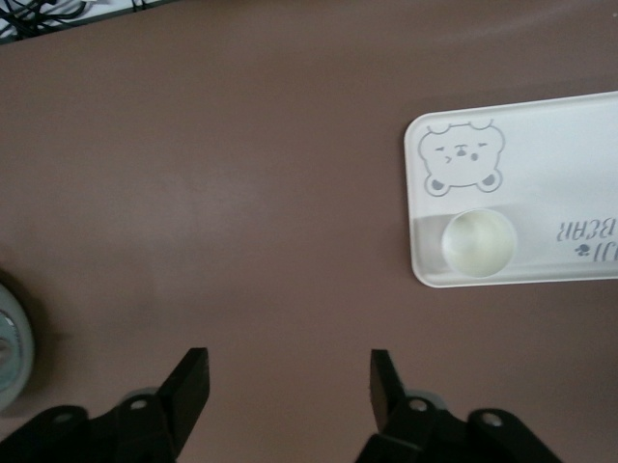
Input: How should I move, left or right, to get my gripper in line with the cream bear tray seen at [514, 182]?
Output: Right
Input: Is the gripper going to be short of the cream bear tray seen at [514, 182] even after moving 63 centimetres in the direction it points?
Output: No
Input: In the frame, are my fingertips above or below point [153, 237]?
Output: Below
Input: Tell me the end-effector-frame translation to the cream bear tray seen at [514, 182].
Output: Right by 26.1 centimetres / up by 10.1 centimetres / forward by 30.9 centimetres
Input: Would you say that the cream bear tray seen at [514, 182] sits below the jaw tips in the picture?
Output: No
